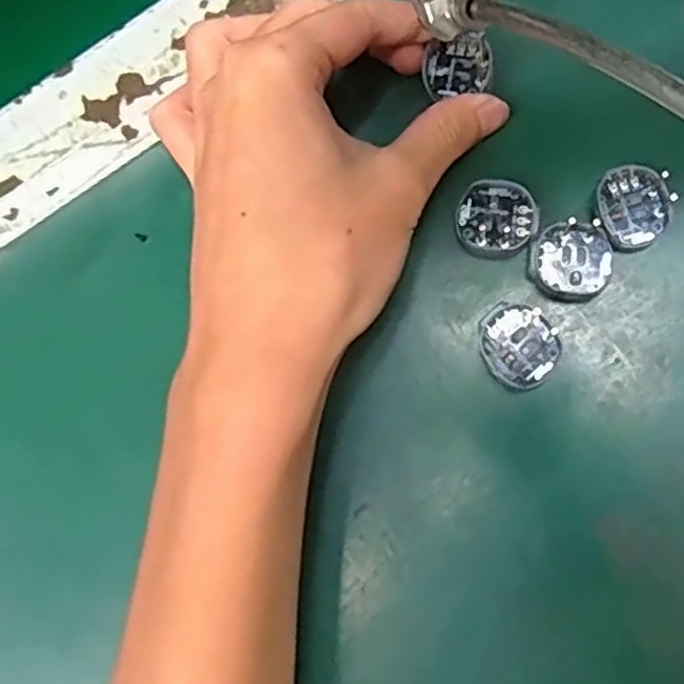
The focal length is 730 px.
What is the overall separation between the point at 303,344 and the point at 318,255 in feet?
0.08

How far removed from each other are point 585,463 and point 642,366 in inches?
1.49

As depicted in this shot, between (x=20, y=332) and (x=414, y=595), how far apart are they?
15.7 centimetres

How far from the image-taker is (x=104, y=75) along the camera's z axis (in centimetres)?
28.7

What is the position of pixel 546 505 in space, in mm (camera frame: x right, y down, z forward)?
(68, 53, 241)

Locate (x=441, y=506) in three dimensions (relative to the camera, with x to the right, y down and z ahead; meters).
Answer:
(0.034, 0.052, 0.248)

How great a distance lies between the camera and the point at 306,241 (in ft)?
0.66

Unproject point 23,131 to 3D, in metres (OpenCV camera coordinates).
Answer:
(-0.114, -0.080, 0.290)

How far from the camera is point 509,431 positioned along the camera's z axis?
246 mm

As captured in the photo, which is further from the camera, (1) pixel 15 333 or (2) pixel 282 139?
(1) pixel 15 333

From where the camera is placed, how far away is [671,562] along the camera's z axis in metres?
0.23

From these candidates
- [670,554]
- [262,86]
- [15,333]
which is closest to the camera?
[262,86]

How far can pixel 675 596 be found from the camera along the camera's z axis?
0.752 feet

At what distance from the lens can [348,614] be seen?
25.0 cm

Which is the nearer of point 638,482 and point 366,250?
point 366,250

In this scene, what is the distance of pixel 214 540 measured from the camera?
19.5 cm

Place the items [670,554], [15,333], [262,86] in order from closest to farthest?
1. [262,86]
2. [670,554]
3. [15,333]

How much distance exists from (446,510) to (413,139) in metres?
0.12

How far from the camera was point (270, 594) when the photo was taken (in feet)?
0.66

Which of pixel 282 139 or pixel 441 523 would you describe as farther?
pixel 441 523

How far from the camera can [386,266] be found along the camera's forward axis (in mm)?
215

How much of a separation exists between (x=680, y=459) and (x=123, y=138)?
8.97 inches
